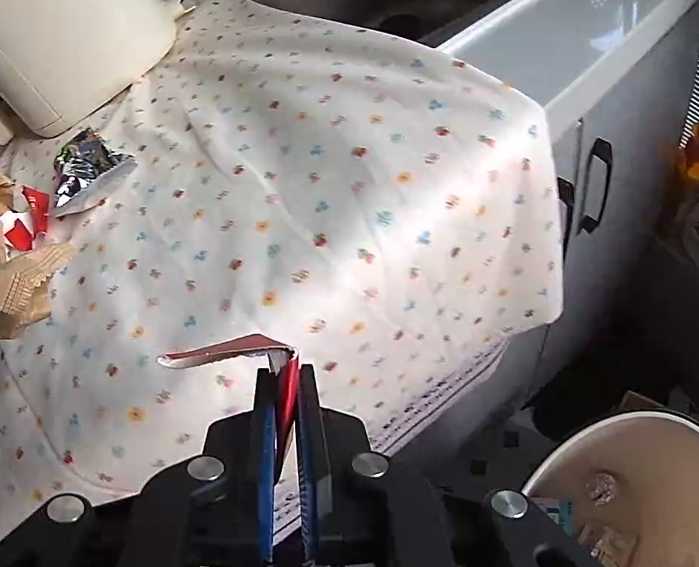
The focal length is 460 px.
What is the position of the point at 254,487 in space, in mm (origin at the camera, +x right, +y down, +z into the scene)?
(-16, 37, 75)

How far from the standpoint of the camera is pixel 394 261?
21.7 centimetres

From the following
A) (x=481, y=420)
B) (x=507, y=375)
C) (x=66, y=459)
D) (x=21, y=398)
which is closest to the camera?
(x=66, y=459)

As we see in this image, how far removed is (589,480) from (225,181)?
0.54m

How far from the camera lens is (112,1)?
326 millimetres

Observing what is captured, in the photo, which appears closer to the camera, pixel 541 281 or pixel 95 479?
pixel 95 479

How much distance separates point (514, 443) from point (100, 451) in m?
0.97

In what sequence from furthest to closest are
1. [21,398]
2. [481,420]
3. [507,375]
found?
[481,420], [507,375], [21,398]

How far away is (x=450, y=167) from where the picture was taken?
0.720 ft

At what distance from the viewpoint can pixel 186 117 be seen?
1.068 feet

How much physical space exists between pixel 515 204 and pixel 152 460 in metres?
0.24

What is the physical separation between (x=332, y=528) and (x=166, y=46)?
18.65 inches

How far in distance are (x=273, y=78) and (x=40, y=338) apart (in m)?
0.24

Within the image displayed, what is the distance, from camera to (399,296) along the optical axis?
232mm

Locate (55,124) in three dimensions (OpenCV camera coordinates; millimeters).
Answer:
(-302, -166, 380)

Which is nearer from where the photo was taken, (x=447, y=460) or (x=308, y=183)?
(x=308, y=183)

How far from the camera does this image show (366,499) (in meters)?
0.07

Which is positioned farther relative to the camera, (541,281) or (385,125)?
(541,281)

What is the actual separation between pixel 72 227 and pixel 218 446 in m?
0.29

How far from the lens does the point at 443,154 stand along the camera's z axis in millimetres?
222

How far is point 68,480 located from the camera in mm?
194

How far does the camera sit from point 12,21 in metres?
0.28

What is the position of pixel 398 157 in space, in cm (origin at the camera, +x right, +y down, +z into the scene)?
(2.6, -6.4, 22.8)
